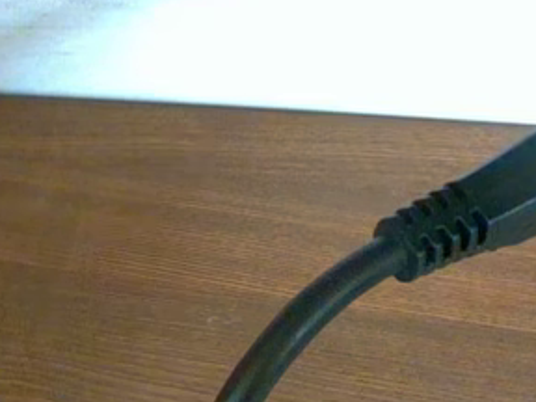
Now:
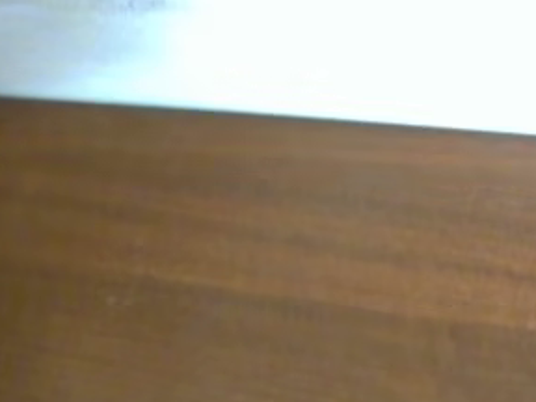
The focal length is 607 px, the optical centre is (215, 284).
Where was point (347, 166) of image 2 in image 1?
[472, 168]
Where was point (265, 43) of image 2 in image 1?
[395, 30]
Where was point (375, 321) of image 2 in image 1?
[517, 341]
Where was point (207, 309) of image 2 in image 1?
[321, 329]
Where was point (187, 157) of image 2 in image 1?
[287, 159]
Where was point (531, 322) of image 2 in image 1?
out of view
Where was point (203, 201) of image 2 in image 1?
[309, 208]
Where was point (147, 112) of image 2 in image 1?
[239, 110]
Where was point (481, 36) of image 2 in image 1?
out of view
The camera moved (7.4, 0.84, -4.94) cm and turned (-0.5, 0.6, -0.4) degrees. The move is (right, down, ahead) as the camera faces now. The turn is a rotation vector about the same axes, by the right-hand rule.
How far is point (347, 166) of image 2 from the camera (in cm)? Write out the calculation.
Same point in image 1: (472, 168)
Lens distortion: small
Without the rotation = (472, 168) rotated by (0.5, -0.6, 0.4) degrees = (466, 165)
Parallax in x = 466 - 347 = 119 px
Pixels from centre = 466 - 215 = 251 px
Depth = (focal length × move right - pixels from centre × move ahead) / parallax = (607 × 7.4 - 251 × (-4.94)) / 119 = (4491.8 - (-1239.94)) / 119 = 5731.74 / 119 = 48.2 cm
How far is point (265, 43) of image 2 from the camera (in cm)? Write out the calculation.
Same point in image 1: (395, 30)
Lens distortion: small
Without the rotation = (395, 30) rotated by (0.5, -0.6, 0.4) degrees = (391, 26)
Parallax in x = 391 - 265 = 126 px
Pixels from centre = 391 - 215 = 176 px
Depth = (focal length × move right - pixels from centre × move ahead) / parallax = (607 × 7.4 - 176 × (-4.94)) / 126 = (4491.8 - (-869.44)) / 126 = 5361.24 / 126 = 42.5 cm
